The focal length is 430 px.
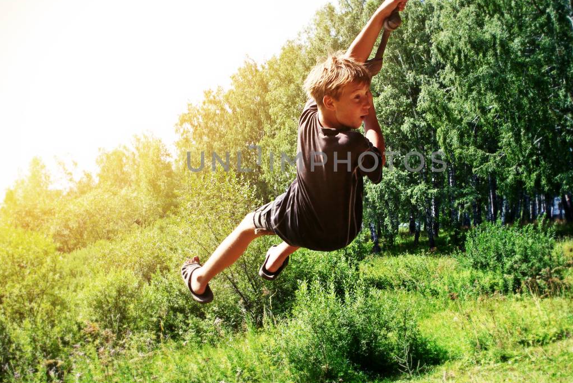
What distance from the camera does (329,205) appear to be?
2.73m

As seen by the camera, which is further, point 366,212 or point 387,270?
point 366,212

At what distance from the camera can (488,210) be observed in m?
30.1

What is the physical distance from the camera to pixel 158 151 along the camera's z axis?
41.1 m

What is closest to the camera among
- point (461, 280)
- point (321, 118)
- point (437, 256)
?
point (321, 118)

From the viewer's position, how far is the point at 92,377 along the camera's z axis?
25.8 ft

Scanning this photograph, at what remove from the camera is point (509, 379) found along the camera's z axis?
299 inches

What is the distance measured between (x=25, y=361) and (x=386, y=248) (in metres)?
21.1

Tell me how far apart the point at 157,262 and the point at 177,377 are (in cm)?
1143

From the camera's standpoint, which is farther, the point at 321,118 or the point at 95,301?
the point at 95,301

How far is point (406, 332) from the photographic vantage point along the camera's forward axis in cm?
991

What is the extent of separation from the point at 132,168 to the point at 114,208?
11.1 meters

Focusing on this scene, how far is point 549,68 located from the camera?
16.2 metres

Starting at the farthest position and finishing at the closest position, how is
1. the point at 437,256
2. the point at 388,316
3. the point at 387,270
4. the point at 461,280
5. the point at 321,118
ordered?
the point at 437,256 → the point at 387,270 → the point at 461,280 → the point at 388,316 → the point at 321,118

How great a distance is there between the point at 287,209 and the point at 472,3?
62.7 ft

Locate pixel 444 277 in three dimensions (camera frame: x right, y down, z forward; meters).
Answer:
(5.80, 3.10, 15.63)

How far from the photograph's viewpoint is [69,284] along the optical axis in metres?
21.4

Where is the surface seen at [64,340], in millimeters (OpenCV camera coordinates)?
(-7465, 4998, 15543)

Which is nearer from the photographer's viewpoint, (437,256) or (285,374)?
(285,374)

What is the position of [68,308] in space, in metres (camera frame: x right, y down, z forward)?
(-8.01, 4.27, 16.88)

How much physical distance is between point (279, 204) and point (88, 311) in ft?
47.9

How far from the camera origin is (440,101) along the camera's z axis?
19.8 meters

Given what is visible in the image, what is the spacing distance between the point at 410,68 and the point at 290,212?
23.0 m
